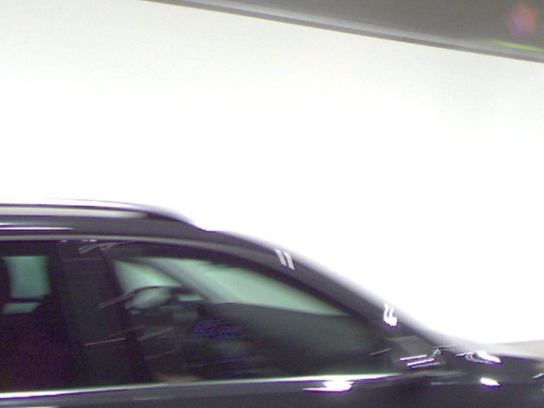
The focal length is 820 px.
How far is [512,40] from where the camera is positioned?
354 inches

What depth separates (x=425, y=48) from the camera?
834cm

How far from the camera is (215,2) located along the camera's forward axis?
6.94 meters

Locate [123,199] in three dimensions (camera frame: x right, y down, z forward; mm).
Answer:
(-1246, -40, 6755)

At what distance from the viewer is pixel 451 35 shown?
27.8ft

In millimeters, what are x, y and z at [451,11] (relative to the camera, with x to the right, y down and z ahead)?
(1806, -1871, 8382)

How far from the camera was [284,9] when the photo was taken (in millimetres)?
7385

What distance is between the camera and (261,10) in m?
7.18

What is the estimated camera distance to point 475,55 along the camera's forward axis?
8.76m

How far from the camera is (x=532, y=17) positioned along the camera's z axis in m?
9.01

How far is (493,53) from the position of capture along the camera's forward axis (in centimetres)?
888
